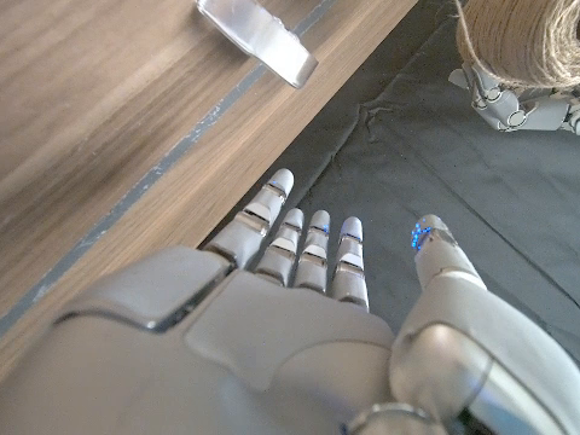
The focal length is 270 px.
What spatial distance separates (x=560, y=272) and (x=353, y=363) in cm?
75.4

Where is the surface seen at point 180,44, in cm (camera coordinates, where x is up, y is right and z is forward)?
(9.5, -6.3, 17.4)

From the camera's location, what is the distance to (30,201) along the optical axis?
0.169m

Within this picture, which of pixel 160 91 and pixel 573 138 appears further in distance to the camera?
pixel 573 138

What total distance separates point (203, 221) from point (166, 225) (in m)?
0.096

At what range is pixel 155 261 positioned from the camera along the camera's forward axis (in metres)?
0.075

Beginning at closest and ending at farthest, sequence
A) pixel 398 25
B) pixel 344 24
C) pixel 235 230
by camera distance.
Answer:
pixel 235 230
pixel 344 24
pixel 398 25

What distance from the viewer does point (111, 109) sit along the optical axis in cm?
16.8

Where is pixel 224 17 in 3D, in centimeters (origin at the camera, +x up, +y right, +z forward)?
(10.4, -3.5, 16.2)

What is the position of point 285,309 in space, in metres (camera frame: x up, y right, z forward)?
(-0.022, -0.001, 0.070)

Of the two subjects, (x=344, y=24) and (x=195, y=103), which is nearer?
(x=195, y=103)

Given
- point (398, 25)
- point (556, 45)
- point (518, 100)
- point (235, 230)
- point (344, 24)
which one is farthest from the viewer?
point (398, 25)

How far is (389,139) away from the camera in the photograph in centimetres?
53.7

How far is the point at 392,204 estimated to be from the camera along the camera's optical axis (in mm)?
518

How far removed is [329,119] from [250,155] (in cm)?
22.8

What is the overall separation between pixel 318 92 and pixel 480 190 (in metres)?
0.394

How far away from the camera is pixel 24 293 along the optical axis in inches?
8.53

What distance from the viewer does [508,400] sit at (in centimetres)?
4.2

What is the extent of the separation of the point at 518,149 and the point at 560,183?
12.6 centimetres

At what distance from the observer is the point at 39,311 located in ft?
0.805

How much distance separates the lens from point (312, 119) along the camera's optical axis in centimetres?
54.0

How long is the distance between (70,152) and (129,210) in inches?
3.50

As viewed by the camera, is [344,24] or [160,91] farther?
[344,24]
